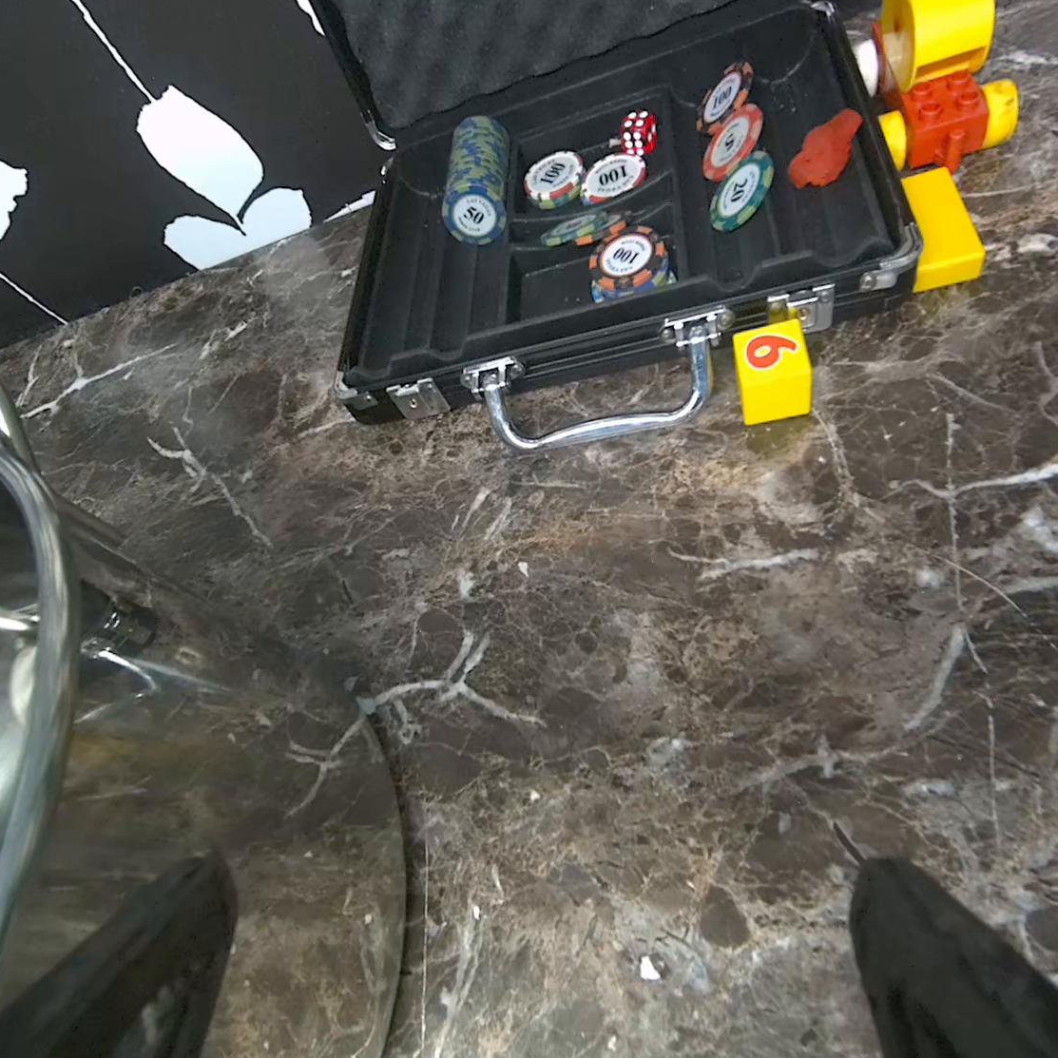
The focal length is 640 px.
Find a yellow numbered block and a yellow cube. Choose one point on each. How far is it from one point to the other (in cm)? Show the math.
Yellow numbered block: pixel (952, 259), depth ≈ 27.0 cm
Yellow cube: pixel (774, 370), depth ≈ 26.3 cm
Offset across the image ≈ 9.1 cm
Depth offset = 27.0 - 26.3 = 0.7 cm
Total distance = √(offset across the image² + depth offset²) = √(9.1² + 0.7²) = 9.1 cm
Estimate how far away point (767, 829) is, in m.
0.221
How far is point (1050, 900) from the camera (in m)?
0.188
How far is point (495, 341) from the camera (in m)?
0.315
